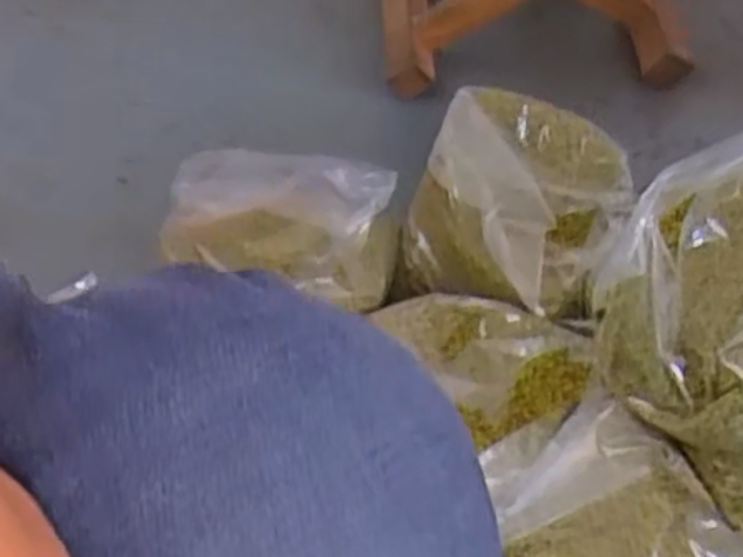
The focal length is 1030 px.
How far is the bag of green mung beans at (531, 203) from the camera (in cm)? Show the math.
Edge pixels: (548, 102), (474, 295)
Real size ≈ 14.7 cm
Apparent size = √((548 − 474)² + (295 − 102)²) = 207 px
Depth = focal length × real size ÷ apparent size = 1030 × 14.7 ÷ 207 = 73.1 cm
